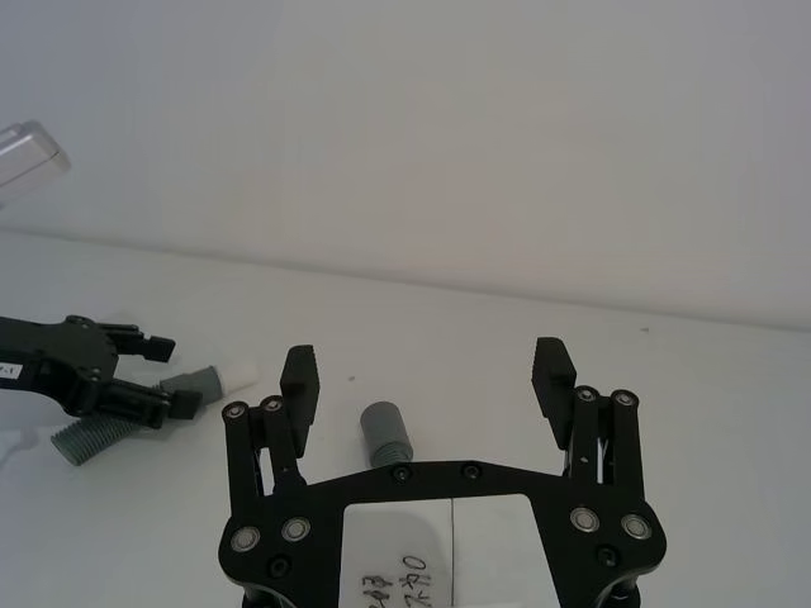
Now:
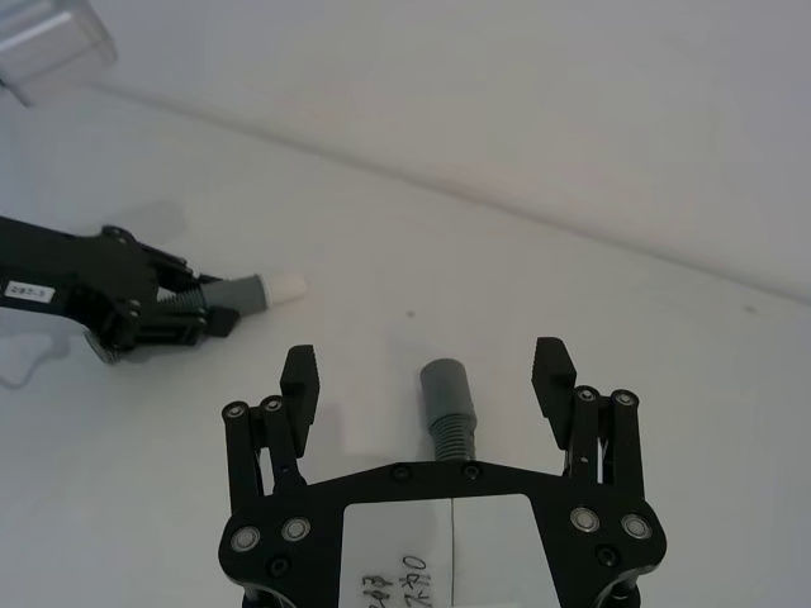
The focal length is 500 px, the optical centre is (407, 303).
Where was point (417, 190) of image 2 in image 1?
[352, 277]
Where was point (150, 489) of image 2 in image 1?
[117, 567]
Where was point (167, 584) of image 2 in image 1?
out of view
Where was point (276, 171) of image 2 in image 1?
[224, 278]
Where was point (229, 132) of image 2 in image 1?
[179, 250]
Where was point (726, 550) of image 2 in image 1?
hidden
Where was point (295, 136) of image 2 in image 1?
[239, 245]
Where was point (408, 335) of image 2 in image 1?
[353, 398]
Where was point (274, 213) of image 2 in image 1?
[224, 313]
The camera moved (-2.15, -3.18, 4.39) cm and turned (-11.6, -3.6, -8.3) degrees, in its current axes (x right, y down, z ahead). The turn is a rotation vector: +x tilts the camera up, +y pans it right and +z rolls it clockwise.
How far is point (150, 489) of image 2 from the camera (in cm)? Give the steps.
Same point in image 1: (117, 567)
Lens distortion: small
Corrected for the turn = (117, 567) rotated by (11.6, 3.6, 8.3) degrees = (152, 406)
Shift in y = 406 - 489 = -83 px
Pixels from centre = 406 - 303 = 103 px
Depth = (focal length × move down - pixels from centre × move ahead) / shift = (500 × (-3.18) - 103 × 4.39) / (-83) = (-1590 - 452.17) / (-83) = -2042.17 / (-83) = 24.6 cm
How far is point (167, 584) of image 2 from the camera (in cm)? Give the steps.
Same point in image 1: out of view, so can't triangulate
Depth ≈ 21.9 cm
